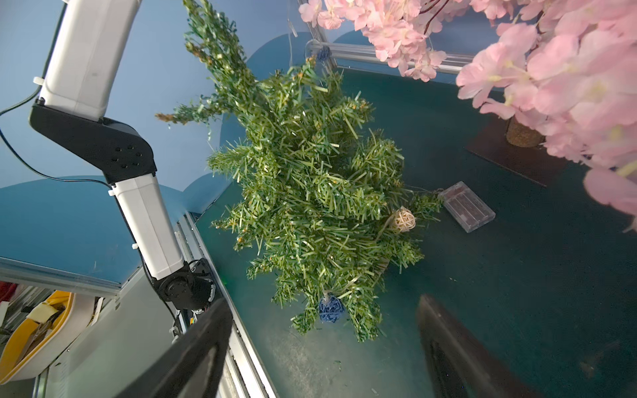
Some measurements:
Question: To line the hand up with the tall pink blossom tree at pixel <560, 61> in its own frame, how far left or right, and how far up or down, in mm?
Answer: 157 to the right, then 93 up

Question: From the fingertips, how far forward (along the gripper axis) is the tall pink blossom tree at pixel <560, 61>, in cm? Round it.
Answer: 10

